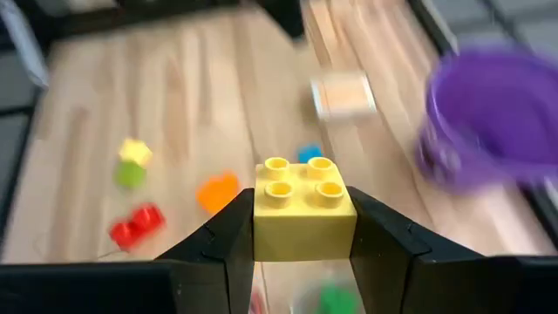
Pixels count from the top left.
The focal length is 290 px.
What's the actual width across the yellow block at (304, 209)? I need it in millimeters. Looks like 32 mm.
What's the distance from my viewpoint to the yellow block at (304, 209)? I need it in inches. Its depth is about 3.5 in.
